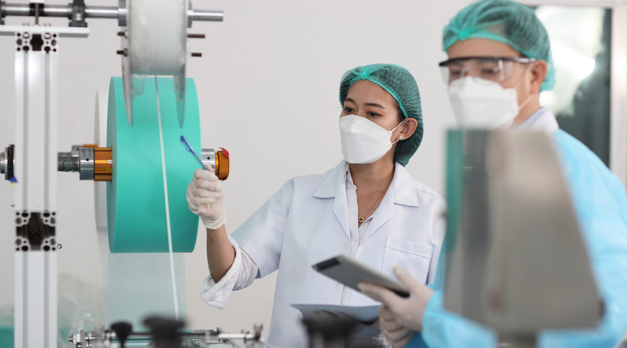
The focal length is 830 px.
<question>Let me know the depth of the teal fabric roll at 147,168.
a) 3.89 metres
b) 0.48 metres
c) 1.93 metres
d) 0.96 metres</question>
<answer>c) 1.93 metres</answer>
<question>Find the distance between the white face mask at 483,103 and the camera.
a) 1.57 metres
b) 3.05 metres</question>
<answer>a) 1.57 metres</answer>
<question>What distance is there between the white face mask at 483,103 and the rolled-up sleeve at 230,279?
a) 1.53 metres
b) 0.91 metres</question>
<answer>b) 0.91 metres</answer>
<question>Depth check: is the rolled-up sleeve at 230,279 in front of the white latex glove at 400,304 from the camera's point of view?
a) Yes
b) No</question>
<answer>b) No</answer>
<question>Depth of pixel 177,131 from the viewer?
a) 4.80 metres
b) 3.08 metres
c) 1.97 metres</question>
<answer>c) 1.97 metres</answer>
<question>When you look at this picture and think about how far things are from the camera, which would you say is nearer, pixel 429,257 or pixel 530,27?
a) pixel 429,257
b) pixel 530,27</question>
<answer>b) pixel 530,27</answer>
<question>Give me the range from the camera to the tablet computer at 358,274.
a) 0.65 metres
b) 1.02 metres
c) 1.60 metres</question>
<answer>c) 1.60 metres</answer>
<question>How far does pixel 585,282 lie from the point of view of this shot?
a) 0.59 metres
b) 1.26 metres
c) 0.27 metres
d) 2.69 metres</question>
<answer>b) 1.26 metres</answer>
